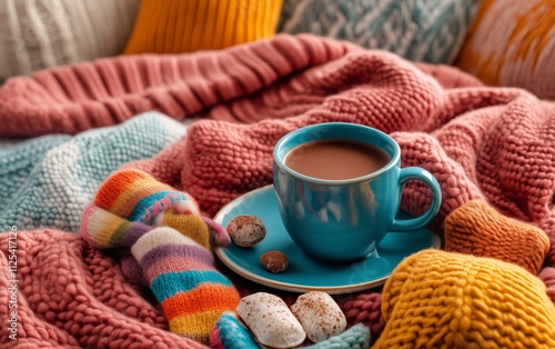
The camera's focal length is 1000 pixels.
**Question:** From this vantage point, how far off is the glazed mug rim?
Options: 1055 millimeters | 726 millimeters
**Answer:** 726 millimeters

**Question:** distance camera the small biscuit at 319,316
Options: 1189 millimeters | 646 millimeters
**Answer:** 646 millimeters

**Question:** So is the striped knitted sock at 163,247 further from the camera than 300 millimeters, would you say?
Options: No | Yes
**Answer:** Yes

**Question:** Is the teal ceramic mug in excess of 2000 millimeters from the lens?
Options: No | Yes
**Answer:** No

**Question:** dist the small biscuit at 319,316 to the teal ceramic mug at 346,200?
Options: 38 millimeters | 166 millimeters | 79 millimeters | 18 millimeters
**Answer:** 79 millimeters

**Question:** What's the range from the camera to point 462,147?
Options: 780 millimeters | 1700 millimeters
**Answer:** 780 millimeters

